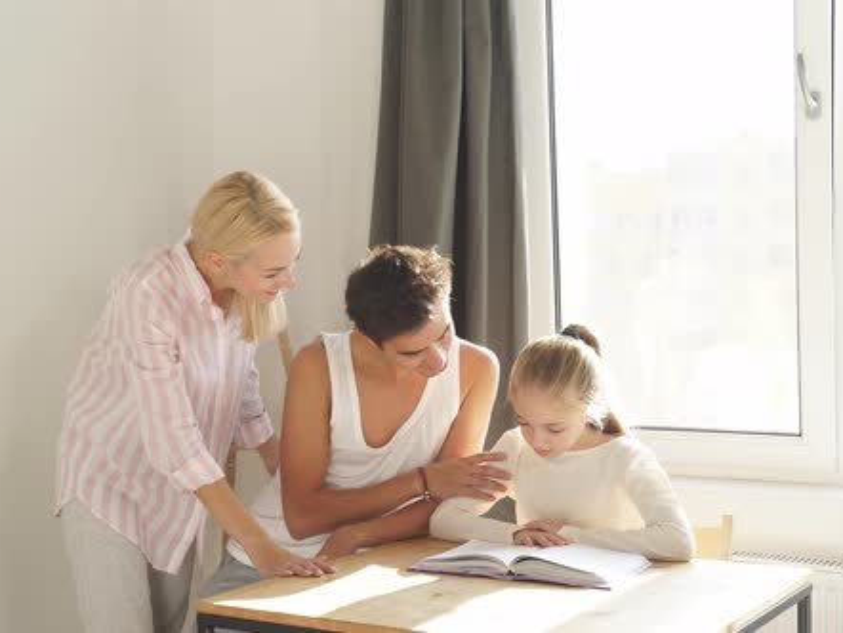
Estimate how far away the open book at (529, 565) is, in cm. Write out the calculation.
Endpoints: (429, 556), (640, 574)
Physical size: about 33.9 cm
Apparent size = sqrt((640 - 429)^2 + (574 - 556)^2) = 212 px
Focal length: about 1280 px
Depth = focal length * physical size / apparent size = 1280 * 33.9 / 212 = 204.7 cm
